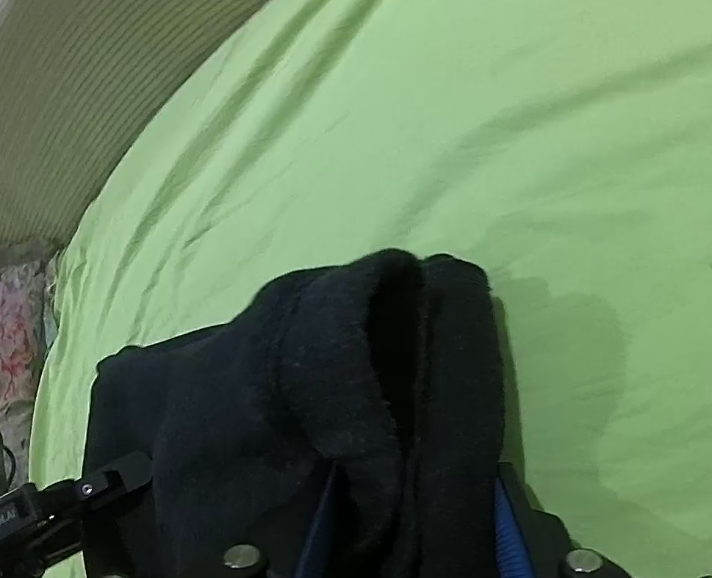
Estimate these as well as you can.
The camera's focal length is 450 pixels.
Question: Distance to pixel [448, 157] exceeds distance to pixel [677, 513] by how much?
Options: 107 mm | 57 mm | 30 mm | 16 mm
Answer: 107 mm

Question: pixel [488, 50] vs pixel [339, 87], which is further away
Options: pixel [339, 87] | pixel [488, 50]
Answer: pixel [339, 87]

Question: Which lies at a shorter distance from the camera: pixel [709, 40] or pixel [447, 113]?
Options: pixel [447, 113] | pixel [709, 40]
Answer: pixel [709, 40]

Question: Find the depth of pixel [601, 83].
Options: 151 mm | 256 mm
Answer: 151 mm

